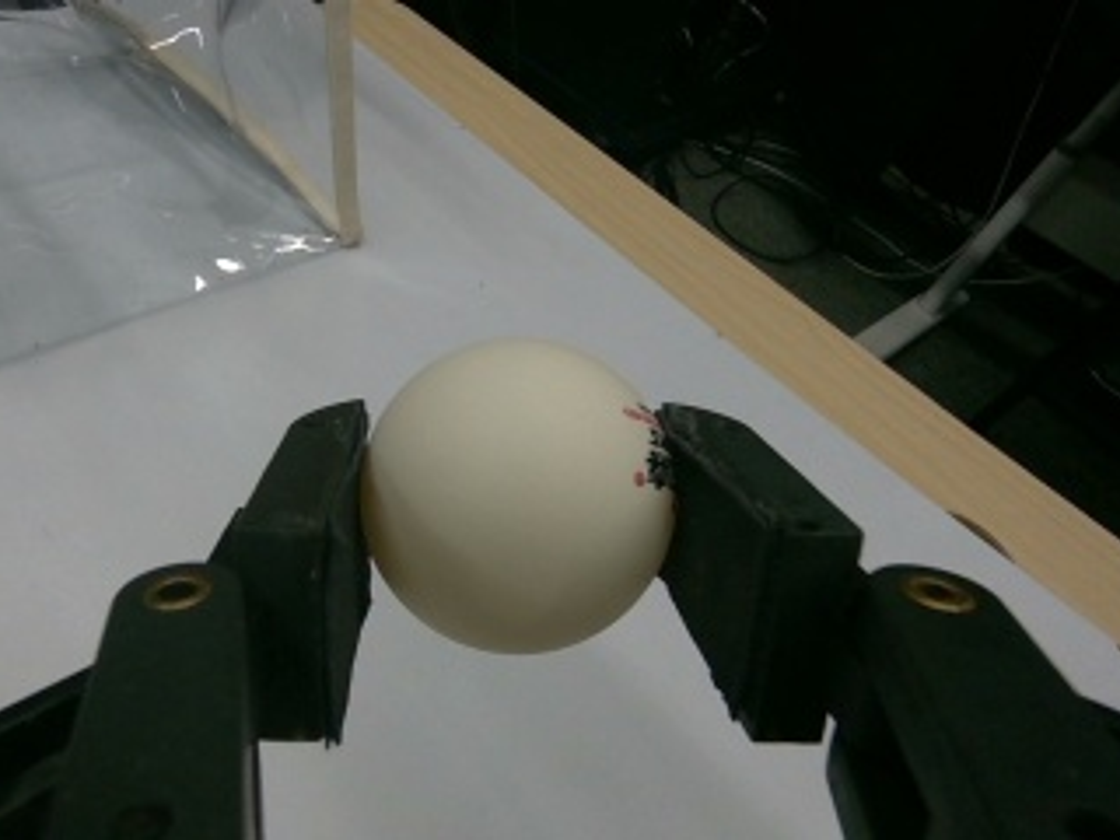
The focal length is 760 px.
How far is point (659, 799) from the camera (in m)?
0.23
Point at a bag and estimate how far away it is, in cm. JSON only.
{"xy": [5, 194], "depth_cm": 35.0}
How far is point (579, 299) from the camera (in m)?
0.37
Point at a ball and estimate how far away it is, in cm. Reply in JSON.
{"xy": [516, 491], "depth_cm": 8.2}
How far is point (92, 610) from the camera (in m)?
0.23
